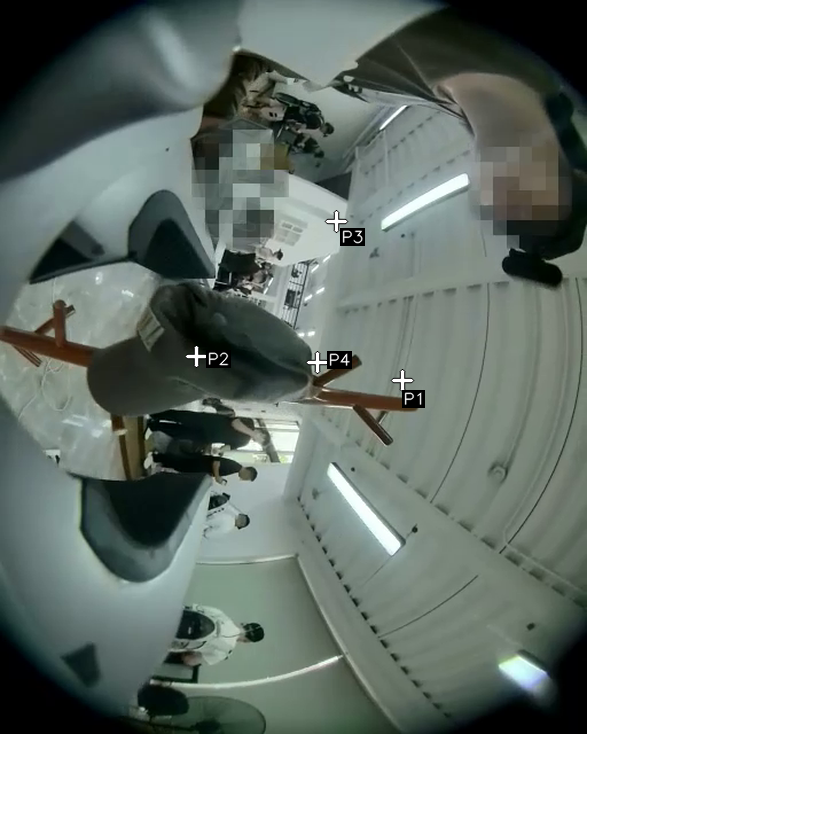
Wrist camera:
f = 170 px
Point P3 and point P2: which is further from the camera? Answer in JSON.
{"value": "point P3"}
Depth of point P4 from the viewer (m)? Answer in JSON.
{"value_m": 2.84}
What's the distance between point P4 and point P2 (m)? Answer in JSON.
{"value_m": 2.73}
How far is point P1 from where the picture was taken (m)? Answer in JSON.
{"value_m": 1.63}
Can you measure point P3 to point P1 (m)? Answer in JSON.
{"value_m": 2.90}
